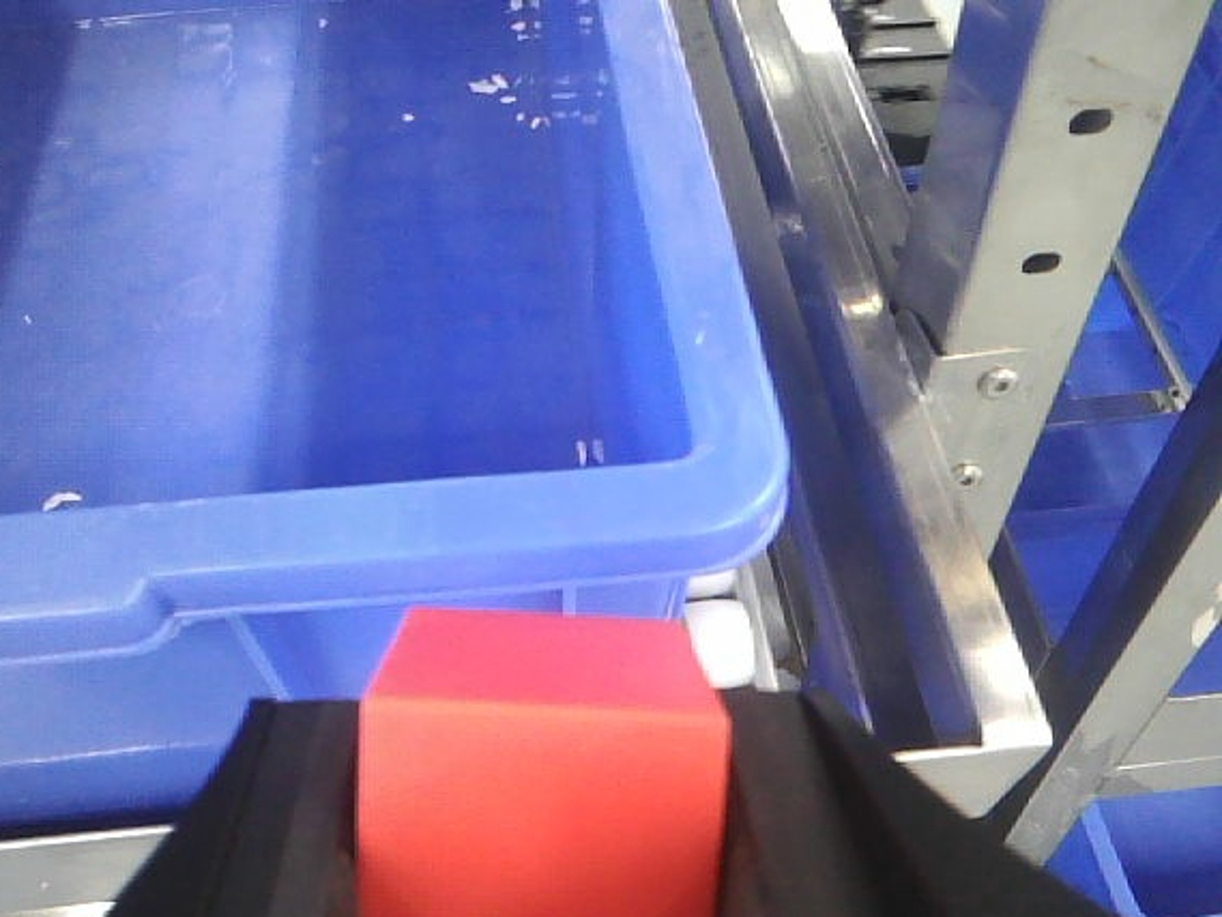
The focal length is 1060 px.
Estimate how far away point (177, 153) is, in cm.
51.6
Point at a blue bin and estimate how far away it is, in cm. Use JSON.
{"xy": [280, 323], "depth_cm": 45.0}
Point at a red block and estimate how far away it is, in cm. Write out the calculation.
Location: (546, 752)
Edge pixels: (359, 820), (722, 820)
Apparent size = 722 - 359 = 363 px
True size ≈ 3.2 cm
Distance = focal length * true size / apparent size = 1060 * 3.2 / 363 = 9.3 cm
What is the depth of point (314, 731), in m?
0.10
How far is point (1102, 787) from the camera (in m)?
0.62
